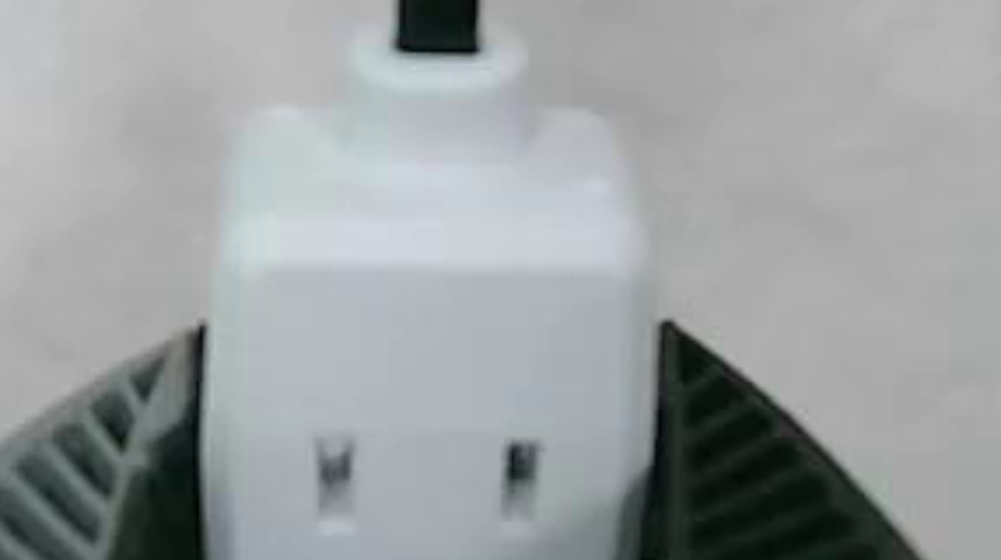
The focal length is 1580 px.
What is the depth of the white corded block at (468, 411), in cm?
11.0
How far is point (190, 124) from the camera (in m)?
0.160
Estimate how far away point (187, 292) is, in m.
0.164
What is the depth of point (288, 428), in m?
0.108
